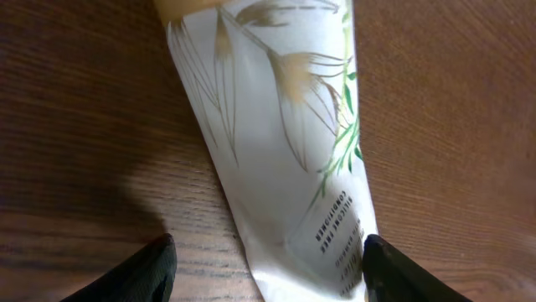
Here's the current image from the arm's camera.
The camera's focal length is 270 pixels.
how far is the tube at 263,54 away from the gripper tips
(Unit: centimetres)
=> 6.5
